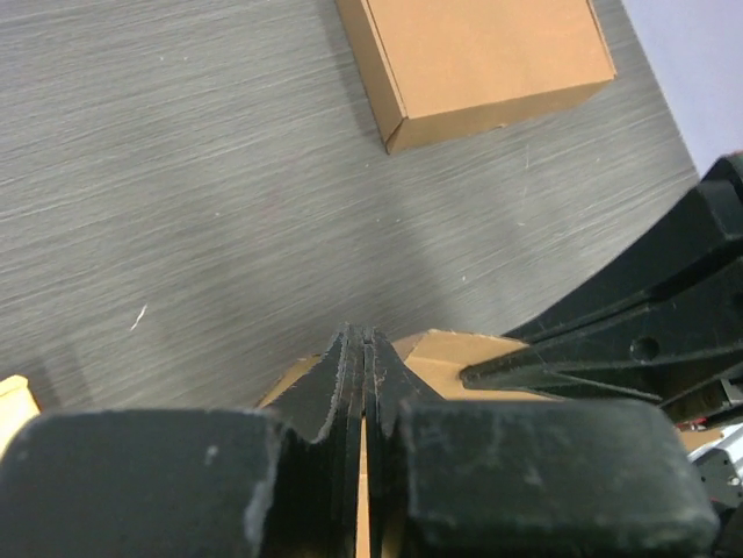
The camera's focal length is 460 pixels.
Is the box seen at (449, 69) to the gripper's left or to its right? Right, as far as I can tell.
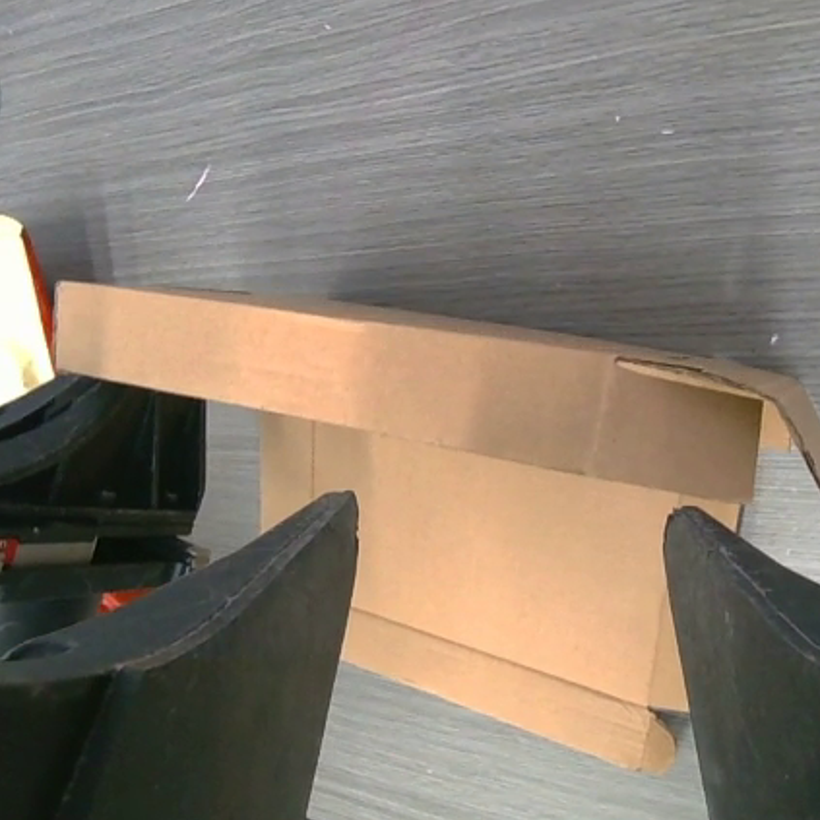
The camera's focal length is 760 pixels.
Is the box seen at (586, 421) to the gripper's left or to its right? Right, as far as I can tell.
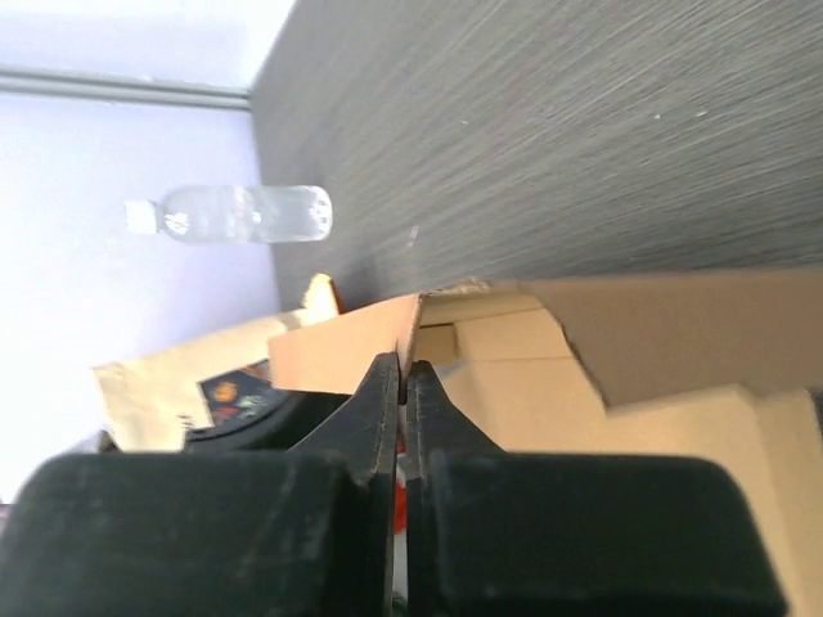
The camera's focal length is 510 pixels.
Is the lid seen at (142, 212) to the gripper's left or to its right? Left, as far as I can tell.
